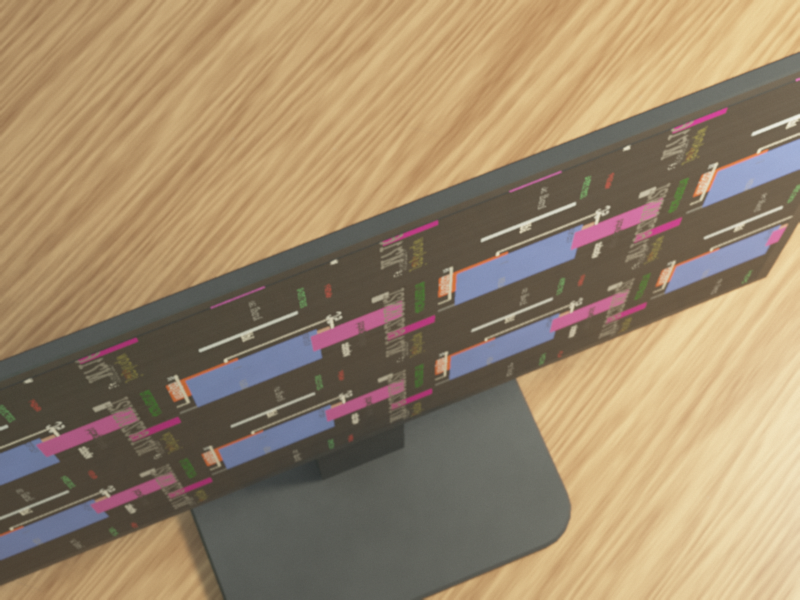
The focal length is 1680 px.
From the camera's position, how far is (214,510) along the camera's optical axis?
1037mm

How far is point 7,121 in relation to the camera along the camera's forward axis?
3.716 feet

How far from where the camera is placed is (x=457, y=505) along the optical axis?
1.037 metres

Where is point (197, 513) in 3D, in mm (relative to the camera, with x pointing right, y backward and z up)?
(-125, -1037, -131)

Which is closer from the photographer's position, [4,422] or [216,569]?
[4,422]

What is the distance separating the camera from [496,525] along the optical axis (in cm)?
103.3

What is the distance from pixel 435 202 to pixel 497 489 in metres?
0.414

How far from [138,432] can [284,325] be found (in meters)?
0.102

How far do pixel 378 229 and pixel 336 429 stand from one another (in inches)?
10.43

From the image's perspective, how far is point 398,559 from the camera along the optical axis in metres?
1.026

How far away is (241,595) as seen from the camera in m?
1.020

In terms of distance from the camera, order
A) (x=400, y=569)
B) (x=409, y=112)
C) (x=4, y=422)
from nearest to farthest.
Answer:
(x=4, y=422)
(x=400, y=569)
(x=409, y=112)

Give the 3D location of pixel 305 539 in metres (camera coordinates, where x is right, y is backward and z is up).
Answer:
(-0.058, -1.031, -0.147)

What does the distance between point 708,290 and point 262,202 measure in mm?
317

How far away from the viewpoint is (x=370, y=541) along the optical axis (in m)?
1.030

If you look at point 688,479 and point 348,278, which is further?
point 688,479

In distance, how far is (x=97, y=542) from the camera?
36.16 inches

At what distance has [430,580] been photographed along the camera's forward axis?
102.2 centimetres

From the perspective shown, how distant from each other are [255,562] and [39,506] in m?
0.240

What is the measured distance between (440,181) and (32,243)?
271mm

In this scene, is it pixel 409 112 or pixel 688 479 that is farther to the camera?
pixel 409 112

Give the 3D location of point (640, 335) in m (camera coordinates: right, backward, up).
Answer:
(0.154, -1.081, -0.023)

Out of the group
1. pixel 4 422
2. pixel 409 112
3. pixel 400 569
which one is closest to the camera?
pixel 4 422
